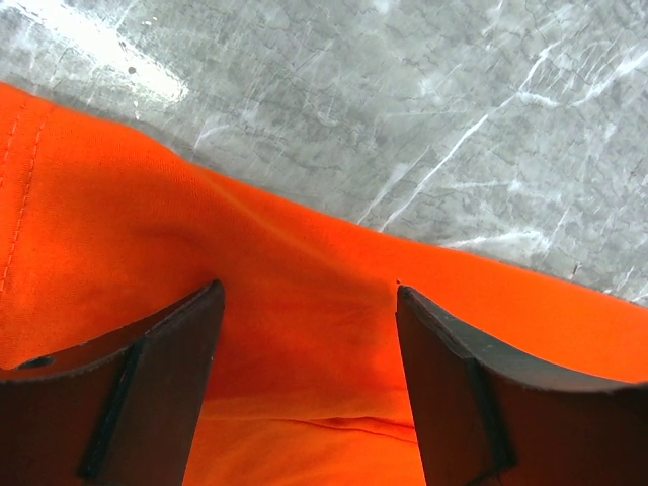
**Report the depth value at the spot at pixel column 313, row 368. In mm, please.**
176 millimeters

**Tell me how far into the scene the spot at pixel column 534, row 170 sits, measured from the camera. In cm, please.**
20.6 centimeters

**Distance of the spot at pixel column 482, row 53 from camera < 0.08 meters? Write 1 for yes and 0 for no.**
0

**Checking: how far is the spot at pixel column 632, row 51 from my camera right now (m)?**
0.214 meters

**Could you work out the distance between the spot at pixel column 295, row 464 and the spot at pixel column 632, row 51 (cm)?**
28.0 centimeters

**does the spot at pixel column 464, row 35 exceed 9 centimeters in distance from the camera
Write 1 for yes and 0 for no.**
1

